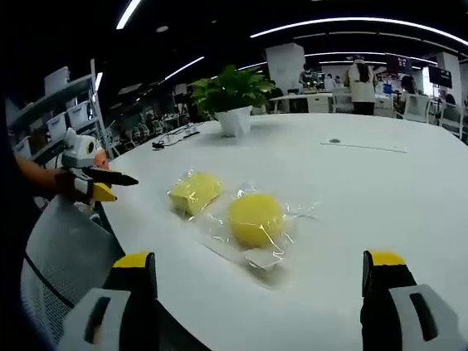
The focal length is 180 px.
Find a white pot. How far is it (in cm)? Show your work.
Location: (235, 122)
Endpoints: (221, 126), (249, 119)
Span in the image = √((249 - 221)² + (126 - 119)²) = 29 px
Actual span ≈ 12.9 cm
Depth = focal length × actual span / span in the image = 180 × 12.9 / 29 = 80.1 cm
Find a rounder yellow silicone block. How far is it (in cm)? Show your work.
Location: (255, 214)
Endpoints: (230, 220), (282, 220)
Span in the image = 282 - 230 = 52 px
Actual span ≈ 7.1 cm
Depth = focal length × actual span / span in the image = 180 × 7.1 / 52 = 24.6 cm
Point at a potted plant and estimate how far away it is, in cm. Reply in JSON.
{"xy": [226, 97], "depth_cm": 68.6}
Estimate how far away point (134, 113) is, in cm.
445.6
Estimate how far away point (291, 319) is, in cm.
13.0
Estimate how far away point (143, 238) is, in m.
0.27
